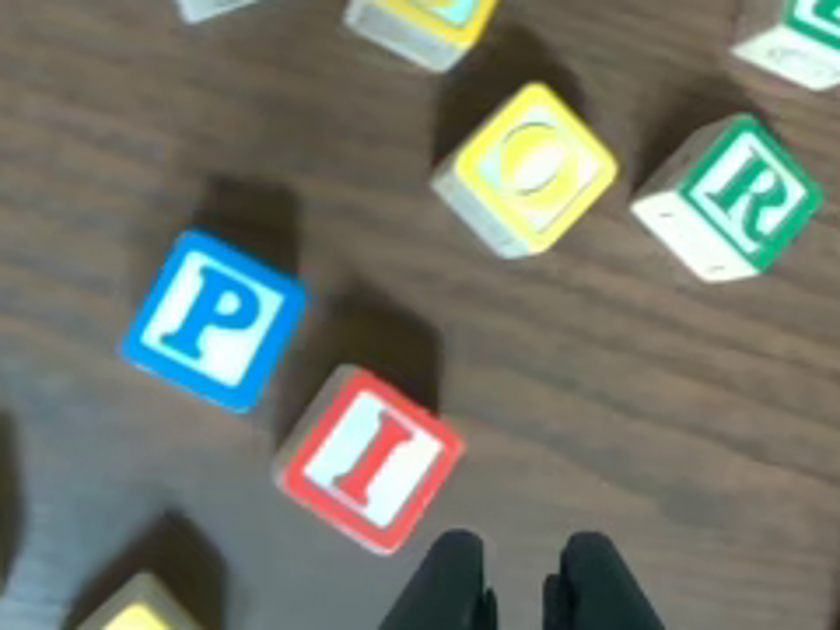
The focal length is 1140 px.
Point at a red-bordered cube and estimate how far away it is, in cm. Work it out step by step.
Pixel: (372, 453)
Endpoints: (306, 418), (428, 500)
Size in the image = √((428 - 306)² + (500 - 418)²) = 147 px
Actual size ≈ 3.2 cm
Depth = focal length · actual size / size in the image = 1140 · 3.2 / 147 = 24.8 cm
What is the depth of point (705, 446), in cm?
29.9
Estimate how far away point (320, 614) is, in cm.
27.0
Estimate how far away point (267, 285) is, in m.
0.24
